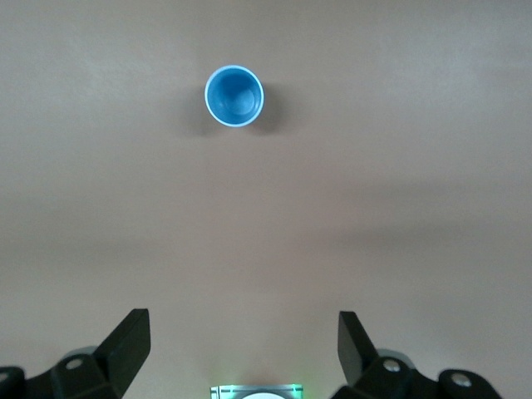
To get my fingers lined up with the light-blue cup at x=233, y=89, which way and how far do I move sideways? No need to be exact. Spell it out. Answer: four centimetres to the left
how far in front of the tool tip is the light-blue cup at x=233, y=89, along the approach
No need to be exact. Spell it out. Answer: thirty-eight centimetres
